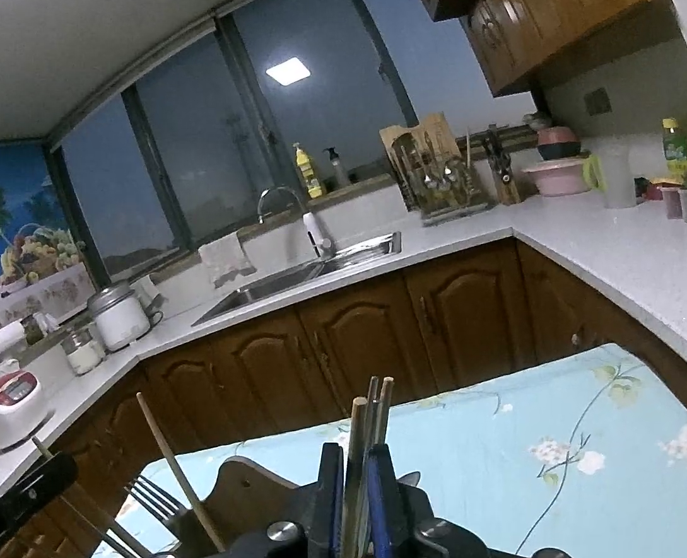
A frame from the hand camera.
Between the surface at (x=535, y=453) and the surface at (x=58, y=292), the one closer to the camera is the surface at (x=535, y=453).
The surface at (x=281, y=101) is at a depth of 1.64 m.
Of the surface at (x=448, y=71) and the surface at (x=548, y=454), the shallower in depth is the surface at (x=548, y=454).
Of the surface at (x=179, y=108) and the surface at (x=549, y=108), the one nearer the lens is the surface at (x=549, y=108).
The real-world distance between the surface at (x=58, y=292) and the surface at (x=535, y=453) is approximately 2.07 m.
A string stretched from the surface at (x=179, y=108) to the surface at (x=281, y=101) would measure 0.54 m.
